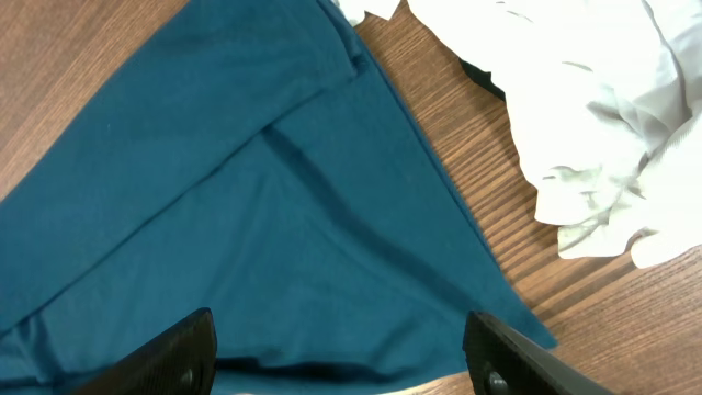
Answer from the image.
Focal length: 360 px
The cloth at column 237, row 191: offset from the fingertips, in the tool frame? left by 9.4 centimeters, then down by 5.0 centimeters, then forward by 20.2 centimeters
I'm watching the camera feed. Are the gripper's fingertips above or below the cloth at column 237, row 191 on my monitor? below
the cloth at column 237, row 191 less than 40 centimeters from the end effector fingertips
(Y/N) Y
